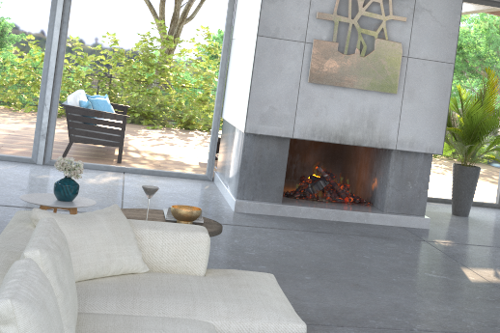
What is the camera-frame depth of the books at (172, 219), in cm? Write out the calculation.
Edges: (163, 213), (203, 218)
Real span across the line of sight ≈ 24.1 cm
Span in the image = √((203 − 163)² + (218 − 213)²) = 40 px
Focal length ≈ 860 px
Depth = focal length × real span ÷ span in the image = 860 × 24.1 ÷ 40 = 518.1 cm
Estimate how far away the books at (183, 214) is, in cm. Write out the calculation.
Edges: (165, 213), (202, 215)
Real span across the line of sight ≈ 22.1 cm
Span in the image = √((202 − 165)² + (215 − 213)²) = 37 px
Depth = focal length × real span ÷ span in the image = 860 × 22.1 ÷ 37 = 513.7 cm
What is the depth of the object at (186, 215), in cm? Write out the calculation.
Edges: (170, 213), (201, 215)
Real span across the line of sight ≈ 17.8 cm
Span in the image = √((201 − 170)² + (215 − 213)²) = 31 px
Depth = focal length × real span ÷ span in the image = 860 × 17.8 ÷ 31 = 493.8 cm
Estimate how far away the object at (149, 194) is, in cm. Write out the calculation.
Edges: (143, 185), (147, 220)
Real span across the line of sight ≈ 19.7 cm
Span in the image = √((147 − 143)² + (220 − 185)²) = 35 px
Depth = focal length × real span ÷ span in the image = 860 × 19.7 ÷ 35 = 484.1 cm
